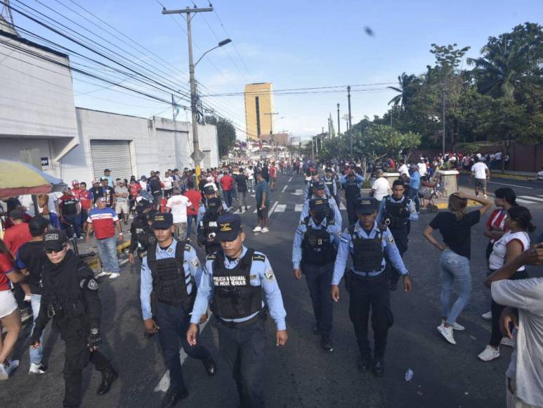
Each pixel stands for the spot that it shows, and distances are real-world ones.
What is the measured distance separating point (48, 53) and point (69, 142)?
3.32 metres

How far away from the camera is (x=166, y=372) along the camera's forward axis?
4.32 meters

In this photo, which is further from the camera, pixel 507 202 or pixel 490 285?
pixel 507 202

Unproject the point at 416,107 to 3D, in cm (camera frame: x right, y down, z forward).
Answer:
(1631, -1083, 4228)

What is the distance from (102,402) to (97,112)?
656 inches

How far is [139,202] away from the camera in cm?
722

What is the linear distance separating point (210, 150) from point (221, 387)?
34.5 m

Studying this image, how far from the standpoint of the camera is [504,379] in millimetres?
3875

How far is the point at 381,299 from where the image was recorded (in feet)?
13.0

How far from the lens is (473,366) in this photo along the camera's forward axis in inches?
161

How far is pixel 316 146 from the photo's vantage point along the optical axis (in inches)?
2995

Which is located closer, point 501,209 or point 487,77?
point 501,209

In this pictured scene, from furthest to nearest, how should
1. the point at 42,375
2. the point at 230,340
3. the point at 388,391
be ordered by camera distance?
1. the point at 42,375
2. the point at 388,391
3. the point at 230,340

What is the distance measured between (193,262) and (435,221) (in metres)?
3.01

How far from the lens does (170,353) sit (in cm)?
366

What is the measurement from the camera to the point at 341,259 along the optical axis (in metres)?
4.22

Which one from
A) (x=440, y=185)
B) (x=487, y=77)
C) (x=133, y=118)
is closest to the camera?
(x=440, y=185)

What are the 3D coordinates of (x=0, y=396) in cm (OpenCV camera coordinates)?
(-294, 209, 409)

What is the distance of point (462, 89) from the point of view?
3912 centimetres

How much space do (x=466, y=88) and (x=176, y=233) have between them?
3780 centimetres

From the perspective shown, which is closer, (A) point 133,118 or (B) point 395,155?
(A) point 133,118

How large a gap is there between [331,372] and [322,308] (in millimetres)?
772

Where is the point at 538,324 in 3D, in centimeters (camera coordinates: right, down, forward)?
(158, 71, 222)
